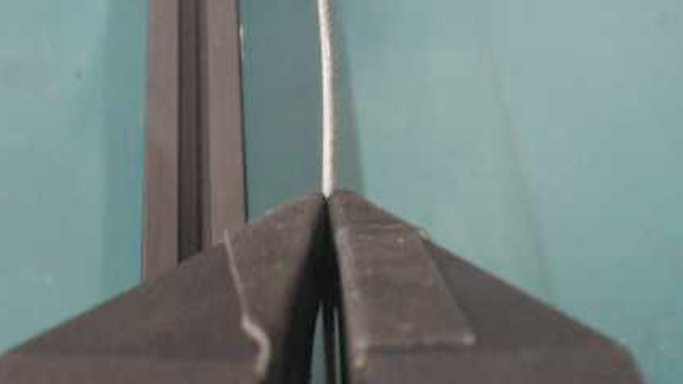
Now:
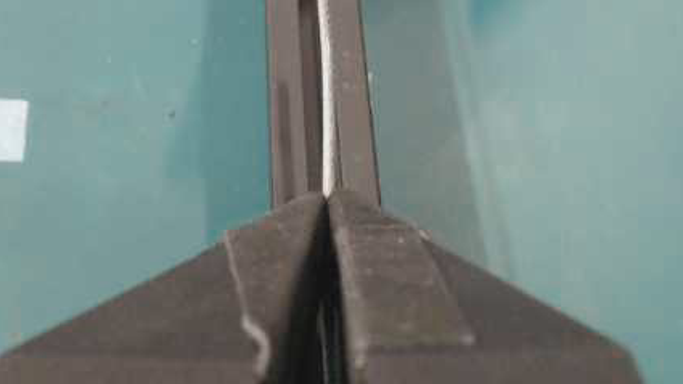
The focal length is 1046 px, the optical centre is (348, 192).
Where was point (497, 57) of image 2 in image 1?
[385, 11]
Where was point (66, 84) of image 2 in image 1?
out of view
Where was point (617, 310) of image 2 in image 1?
[484, 243]
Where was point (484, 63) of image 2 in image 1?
[372, 18]
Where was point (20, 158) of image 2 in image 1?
out of view
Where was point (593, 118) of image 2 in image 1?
[473, 66]
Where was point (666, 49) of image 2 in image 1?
out of view
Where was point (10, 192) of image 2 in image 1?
out of view
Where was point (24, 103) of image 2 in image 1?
out of view
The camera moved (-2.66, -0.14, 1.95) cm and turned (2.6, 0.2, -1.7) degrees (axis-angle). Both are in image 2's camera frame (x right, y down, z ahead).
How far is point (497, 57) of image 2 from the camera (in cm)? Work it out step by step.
Same point in image 1: (385, 11)
Lens distortion: small
With the camera's turn undone = (385, 11) rotated by (-2.6, -0.2, 1.7) degrees = (386, 61)
Parallax in x = 386 - 497 = -111 px
Pixels from centre = 386 - 348 = 38 px
Depth = (focal length * move right - pixels from centre * move ahead) / parallax = (1046 * (-2.66) - 38 * 1.95) / (-111) = (-2782.36 - 74.1) / (-111) = -2856.46 / (-111) = 25.7 cm
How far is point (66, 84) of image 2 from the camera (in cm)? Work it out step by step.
Same point in image 1: out of view, so can't triangulate
Depth: about 24.1 cm
